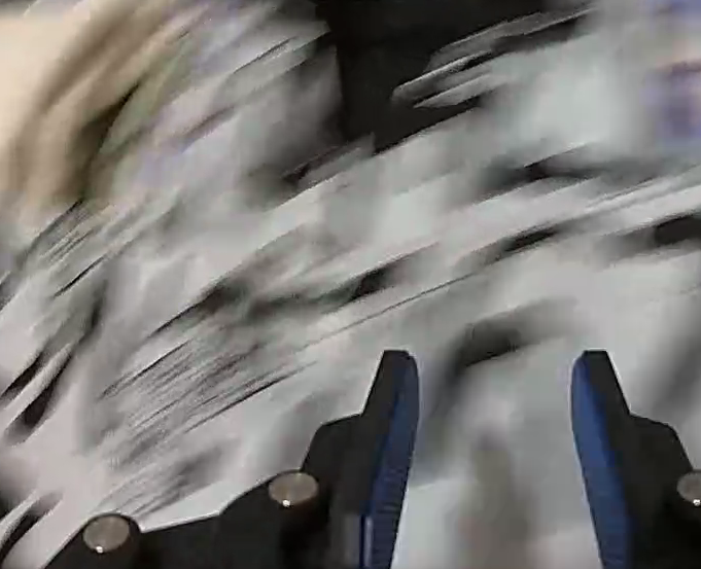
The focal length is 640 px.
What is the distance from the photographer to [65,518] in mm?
245

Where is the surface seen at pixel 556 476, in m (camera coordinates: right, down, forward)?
(0.057, 0.058, 0.172)

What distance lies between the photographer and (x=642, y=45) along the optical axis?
0.861ft

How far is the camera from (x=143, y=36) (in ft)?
1.46

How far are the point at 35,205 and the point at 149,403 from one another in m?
0.18

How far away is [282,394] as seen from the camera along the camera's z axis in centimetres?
23.5

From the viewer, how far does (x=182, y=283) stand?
29.4 cm

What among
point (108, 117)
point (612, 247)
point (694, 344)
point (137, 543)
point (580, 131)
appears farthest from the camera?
point (108, 117)

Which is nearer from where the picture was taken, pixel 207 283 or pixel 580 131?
pixel 580 131

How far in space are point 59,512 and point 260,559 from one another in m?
0.22

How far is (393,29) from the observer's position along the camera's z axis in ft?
1.07

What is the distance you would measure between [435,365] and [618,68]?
15.3 cm

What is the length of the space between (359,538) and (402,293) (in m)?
0.16

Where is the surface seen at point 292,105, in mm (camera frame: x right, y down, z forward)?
(-31, -88, 308)

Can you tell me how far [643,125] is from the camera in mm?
234

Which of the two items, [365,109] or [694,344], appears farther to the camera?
[365,109]

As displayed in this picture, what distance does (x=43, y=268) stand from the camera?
1.168 feet

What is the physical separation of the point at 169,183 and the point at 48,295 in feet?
0.33

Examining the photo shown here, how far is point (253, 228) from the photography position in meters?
0.30

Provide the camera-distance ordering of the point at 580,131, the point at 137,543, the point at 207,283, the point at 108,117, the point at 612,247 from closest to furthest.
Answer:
the point at 137,543 < the point at 612,247 < the point at 580,131 < the point at 207,283 < the point at 108,117

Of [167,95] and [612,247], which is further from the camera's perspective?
[167,95]

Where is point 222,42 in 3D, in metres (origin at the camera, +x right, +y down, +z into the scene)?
(-0.106, -0.183, 0.463)

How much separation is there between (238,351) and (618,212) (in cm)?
15.9
